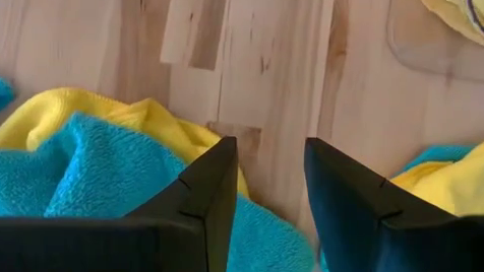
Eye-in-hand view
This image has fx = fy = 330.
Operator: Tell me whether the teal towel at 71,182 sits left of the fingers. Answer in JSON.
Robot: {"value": true}
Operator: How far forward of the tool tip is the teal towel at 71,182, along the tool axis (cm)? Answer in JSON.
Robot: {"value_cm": 6.6}
